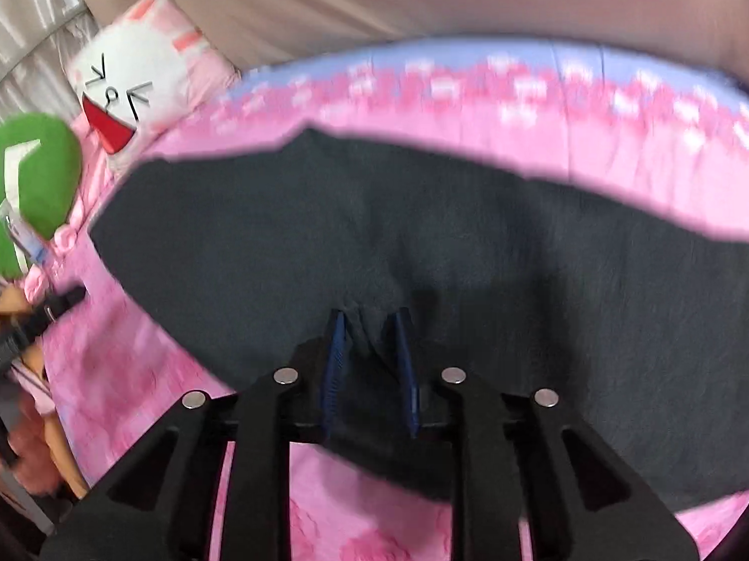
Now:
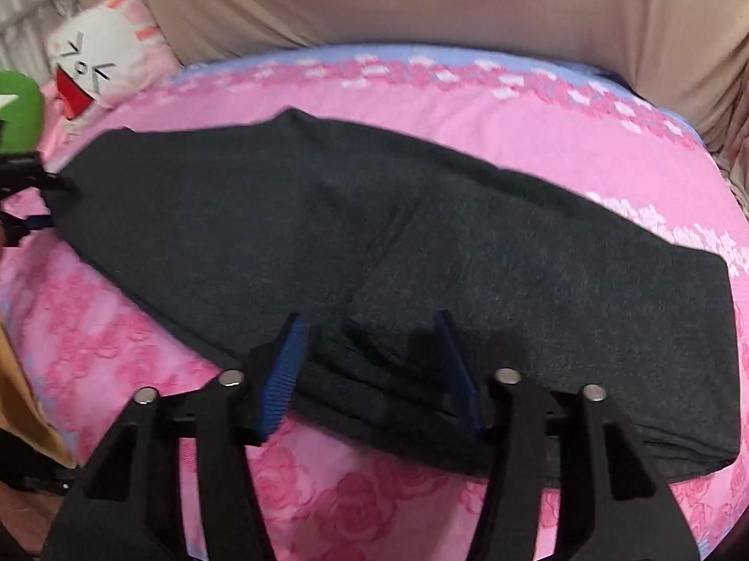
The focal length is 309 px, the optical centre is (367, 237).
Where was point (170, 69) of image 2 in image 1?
[225, 79]
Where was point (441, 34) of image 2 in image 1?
[584, 27]
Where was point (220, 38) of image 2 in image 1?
[282, 35]
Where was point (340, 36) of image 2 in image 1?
[451, 26]
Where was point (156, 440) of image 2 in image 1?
on the gripper
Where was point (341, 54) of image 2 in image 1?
[461, 51]
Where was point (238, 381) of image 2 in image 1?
on the gripper
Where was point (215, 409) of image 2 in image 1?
on the gripper
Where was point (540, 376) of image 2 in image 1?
on the gripper
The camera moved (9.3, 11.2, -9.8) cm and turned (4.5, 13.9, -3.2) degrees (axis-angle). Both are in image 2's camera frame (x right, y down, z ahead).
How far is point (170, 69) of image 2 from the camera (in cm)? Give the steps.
In image 1: (225, 79)
Lens distortion: too large to triangulate
Estimated depth: about 58.5 cm
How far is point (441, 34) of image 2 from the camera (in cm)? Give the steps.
In image 1: (584, 27)
Lens distortion: too large to triangulate
Estimated depth: about 42.2 cm
